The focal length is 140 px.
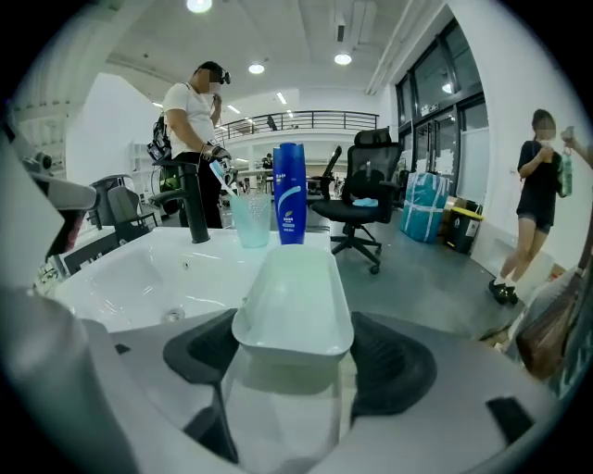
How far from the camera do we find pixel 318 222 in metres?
2.205

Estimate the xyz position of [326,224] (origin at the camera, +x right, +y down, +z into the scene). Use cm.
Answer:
(44.2, -25.8, 206.2)

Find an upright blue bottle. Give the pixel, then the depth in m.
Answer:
(290, 194), 0.213 m

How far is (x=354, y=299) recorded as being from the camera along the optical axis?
0.768m

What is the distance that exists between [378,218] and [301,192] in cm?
80.8

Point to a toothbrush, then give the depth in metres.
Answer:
[218, 170], 0.223 metres

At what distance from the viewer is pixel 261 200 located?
230 millimetres

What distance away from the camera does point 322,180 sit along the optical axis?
45.46 inches

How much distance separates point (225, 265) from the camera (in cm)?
22.4

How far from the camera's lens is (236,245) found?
0.278 m

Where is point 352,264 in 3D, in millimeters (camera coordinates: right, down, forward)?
(458, 187, 1104)

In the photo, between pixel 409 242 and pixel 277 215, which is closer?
pixel 277 215

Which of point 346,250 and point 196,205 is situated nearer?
point 196,205

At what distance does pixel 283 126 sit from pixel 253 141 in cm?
124.6

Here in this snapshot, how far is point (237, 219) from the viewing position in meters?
0.244

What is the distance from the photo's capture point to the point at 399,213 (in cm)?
309.9

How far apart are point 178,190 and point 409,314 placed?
109.7 cm

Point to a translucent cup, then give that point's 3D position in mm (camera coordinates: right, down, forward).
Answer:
(250, 221), at (-81, -35, 234)

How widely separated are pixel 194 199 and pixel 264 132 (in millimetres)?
5686

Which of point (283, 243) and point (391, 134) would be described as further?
point (391, 134)

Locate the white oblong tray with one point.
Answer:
(294, 297)

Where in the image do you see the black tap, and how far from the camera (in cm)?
(194, 208), 26.2 cm
